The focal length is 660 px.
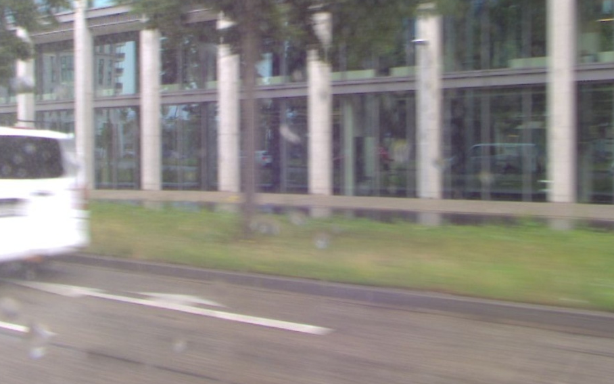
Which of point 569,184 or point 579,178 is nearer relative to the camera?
point 569,184

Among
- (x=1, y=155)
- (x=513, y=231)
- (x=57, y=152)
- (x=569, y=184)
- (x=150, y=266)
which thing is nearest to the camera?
(x=1, y=155)

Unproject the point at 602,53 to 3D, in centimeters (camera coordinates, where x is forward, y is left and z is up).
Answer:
(3039, -1323, 601)

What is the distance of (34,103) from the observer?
1156 inches

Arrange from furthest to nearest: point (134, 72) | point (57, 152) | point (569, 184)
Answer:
point (134, 72) → point (569, 184) → point (57, 152)

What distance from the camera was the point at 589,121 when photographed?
65.5ft

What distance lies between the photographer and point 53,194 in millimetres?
7615

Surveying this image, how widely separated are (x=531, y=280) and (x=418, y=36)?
1361 centimetres

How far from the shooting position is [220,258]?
8.92 meters

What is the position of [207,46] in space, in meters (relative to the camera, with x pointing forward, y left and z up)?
(11.87, 1.81, 2.55)

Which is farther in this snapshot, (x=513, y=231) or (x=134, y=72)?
(x=134, y=72)

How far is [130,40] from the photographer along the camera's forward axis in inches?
1207

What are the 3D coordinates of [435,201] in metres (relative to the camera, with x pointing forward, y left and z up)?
(19.44, -3.69, -0.25)

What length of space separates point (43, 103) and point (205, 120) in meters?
9.68

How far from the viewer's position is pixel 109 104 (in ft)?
95.3

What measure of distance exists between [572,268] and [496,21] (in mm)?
24593

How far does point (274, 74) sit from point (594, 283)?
2065 centimetres

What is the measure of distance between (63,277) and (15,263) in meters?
1.21

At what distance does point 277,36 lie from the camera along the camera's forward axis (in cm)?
1256

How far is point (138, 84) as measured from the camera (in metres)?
30.4

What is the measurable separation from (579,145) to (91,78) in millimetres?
19002

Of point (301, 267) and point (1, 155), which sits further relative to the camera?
point (301, 267)

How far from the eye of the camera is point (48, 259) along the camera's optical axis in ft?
24.6
